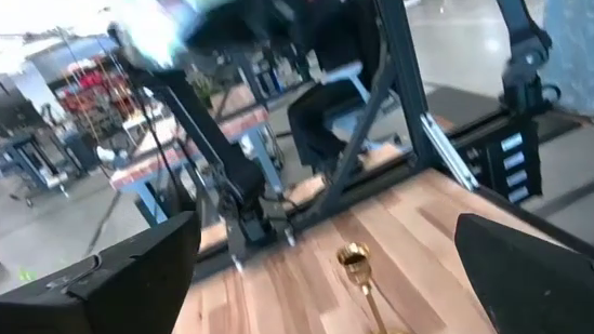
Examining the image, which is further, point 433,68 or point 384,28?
point 433,68

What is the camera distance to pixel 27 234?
4.011 metres

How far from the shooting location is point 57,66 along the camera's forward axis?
14.527 feet

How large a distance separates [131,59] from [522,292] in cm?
56.6

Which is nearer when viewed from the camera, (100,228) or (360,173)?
(360,173)

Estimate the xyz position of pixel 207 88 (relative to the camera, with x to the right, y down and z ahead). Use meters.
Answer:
(-0.503, -0.442, 1.980)

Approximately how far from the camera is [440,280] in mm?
456

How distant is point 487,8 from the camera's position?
11.297ft

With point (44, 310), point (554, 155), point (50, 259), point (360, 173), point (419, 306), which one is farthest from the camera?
point (50, 259)

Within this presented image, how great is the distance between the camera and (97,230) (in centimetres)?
333.5

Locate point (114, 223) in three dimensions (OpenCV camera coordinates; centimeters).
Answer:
(-176.0, 54.4, 335.5)

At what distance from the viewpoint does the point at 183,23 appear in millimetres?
268

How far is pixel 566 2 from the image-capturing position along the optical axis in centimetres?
212.6

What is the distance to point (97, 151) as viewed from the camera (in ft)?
15.807

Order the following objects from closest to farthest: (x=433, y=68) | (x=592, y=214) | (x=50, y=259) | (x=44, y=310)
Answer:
(x=44, y=310), (x=592, y=214), (x=50, y=259), (x=433, y=68)

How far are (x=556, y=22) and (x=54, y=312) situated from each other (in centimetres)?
292.7

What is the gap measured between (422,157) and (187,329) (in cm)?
52.2

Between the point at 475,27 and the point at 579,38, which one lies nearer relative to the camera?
the point at 579,38

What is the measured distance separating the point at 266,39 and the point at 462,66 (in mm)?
3546

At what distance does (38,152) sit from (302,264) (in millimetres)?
5413

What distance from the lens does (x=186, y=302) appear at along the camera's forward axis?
0.619m

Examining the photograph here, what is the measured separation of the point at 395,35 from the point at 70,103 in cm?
511.6

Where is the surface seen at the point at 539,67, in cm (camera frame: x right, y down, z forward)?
(47.1, -19.3, 67.6)
